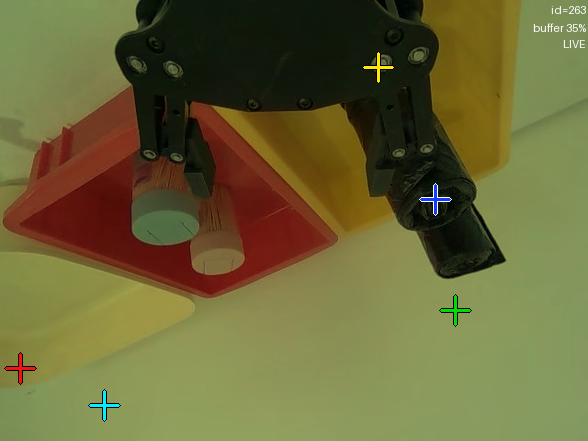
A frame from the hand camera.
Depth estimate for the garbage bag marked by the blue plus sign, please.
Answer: ~7.0 inches
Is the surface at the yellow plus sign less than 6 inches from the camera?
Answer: yes
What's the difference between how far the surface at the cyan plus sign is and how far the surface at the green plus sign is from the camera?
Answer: ~6.4 inches
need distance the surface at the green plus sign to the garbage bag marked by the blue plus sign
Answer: ~10.2 inches
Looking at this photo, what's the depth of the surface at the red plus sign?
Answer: ~20.9 inches
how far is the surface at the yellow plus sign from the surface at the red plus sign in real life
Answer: ~26.1 inches
